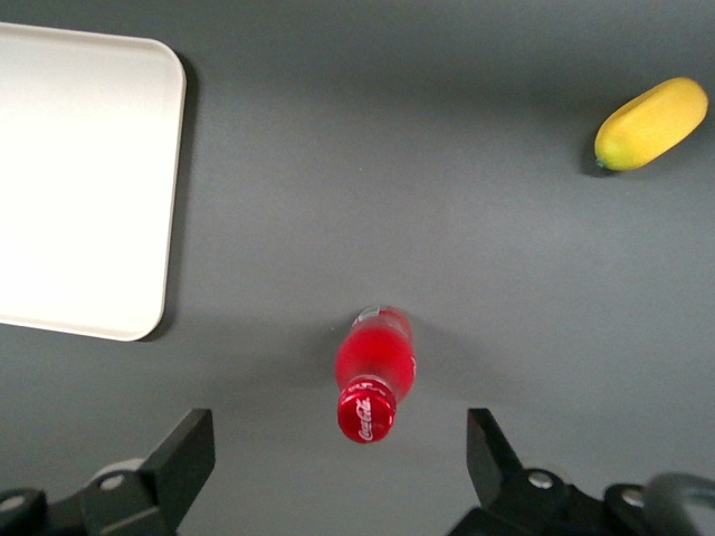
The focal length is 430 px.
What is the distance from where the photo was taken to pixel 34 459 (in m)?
0.41

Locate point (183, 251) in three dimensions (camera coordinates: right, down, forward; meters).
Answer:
(-0.162, -0.015, 0.388)

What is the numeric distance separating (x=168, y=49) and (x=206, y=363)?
0.920 ft

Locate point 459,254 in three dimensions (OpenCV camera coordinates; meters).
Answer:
(0.084, -0.013, 0.375)

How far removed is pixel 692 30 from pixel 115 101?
0.50 metres

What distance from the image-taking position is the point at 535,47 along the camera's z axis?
361 mm

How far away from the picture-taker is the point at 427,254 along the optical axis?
0.38 m

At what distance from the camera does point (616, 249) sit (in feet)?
1.21

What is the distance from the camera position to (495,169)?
36.9cm

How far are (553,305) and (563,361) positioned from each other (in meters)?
0.05

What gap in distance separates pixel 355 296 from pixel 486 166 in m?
0.16

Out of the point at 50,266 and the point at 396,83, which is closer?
the point at 396,83

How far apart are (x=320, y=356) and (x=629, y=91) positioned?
35.0 cm

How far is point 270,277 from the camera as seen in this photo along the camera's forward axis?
385 millimetres

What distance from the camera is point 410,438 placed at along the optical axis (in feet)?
1.27

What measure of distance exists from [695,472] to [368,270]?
339mm

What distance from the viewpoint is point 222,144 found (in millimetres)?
380

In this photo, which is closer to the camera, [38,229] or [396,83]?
[396,83]

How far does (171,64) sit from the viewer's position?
37.6 cm

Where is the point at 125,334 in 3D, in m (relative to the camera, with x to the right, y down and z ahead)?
(-0.218, 0.061, 0.393)
